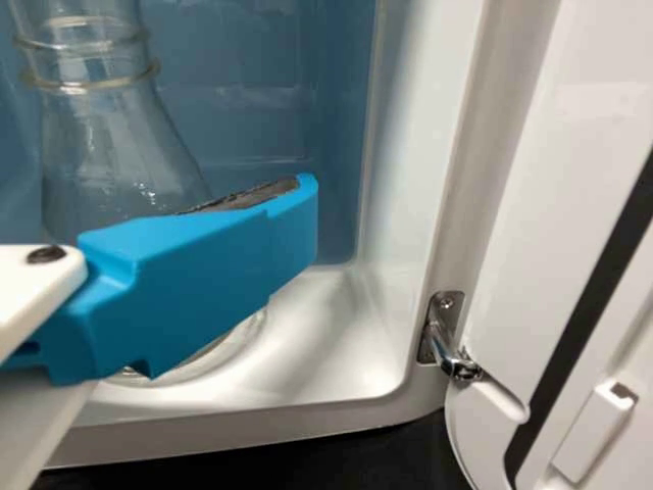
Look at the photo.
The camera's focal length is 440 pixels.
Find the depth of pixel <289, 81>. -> around 30.8 cm
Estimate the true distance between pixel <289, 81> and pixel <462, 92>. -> around 21.7 cm
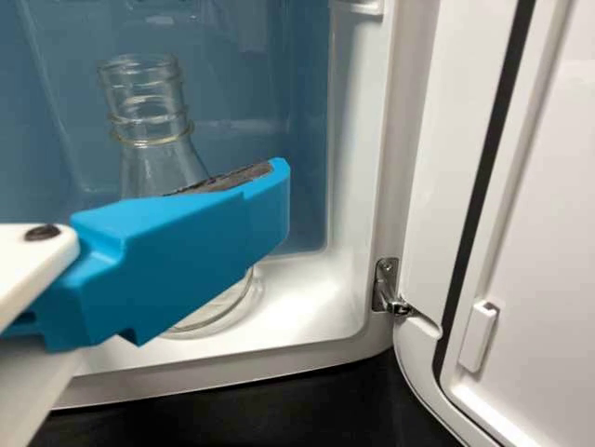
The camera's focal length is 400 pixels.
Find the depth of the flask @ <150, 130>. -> around 18.6 cm
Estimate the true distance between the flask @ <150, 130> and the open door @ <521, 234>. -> around 15.9 cm
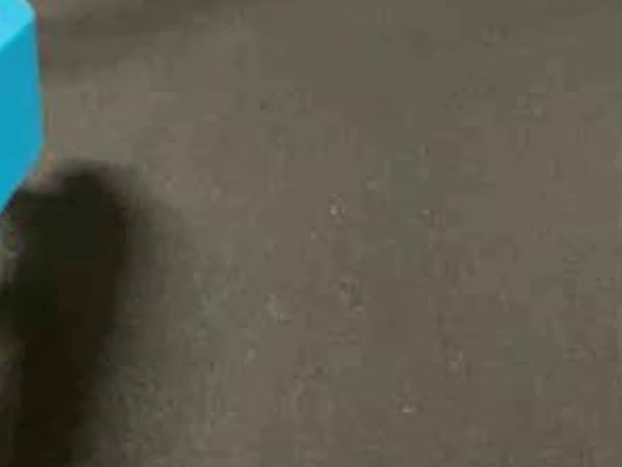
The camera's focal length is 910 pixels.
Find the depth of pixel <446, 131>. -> around 22.8 cm
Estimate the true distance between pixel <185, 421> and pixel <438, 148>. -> around 9.7 cm
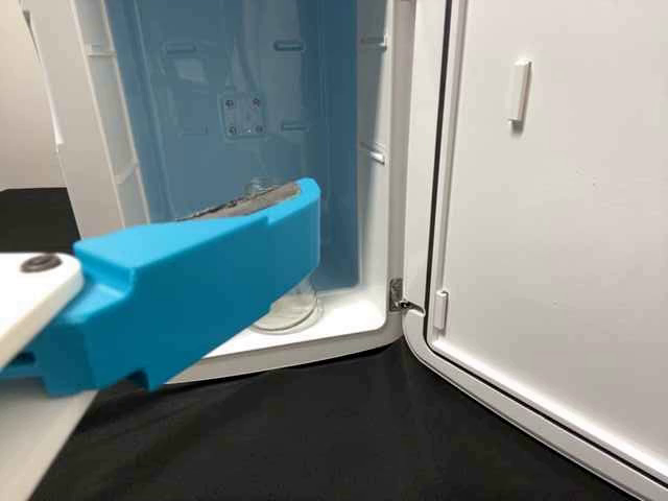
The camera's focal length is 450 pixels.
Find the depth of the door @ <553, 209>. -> around 28.2 cm
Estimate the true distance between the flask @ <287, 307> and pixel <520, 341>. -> around 23.8 cm
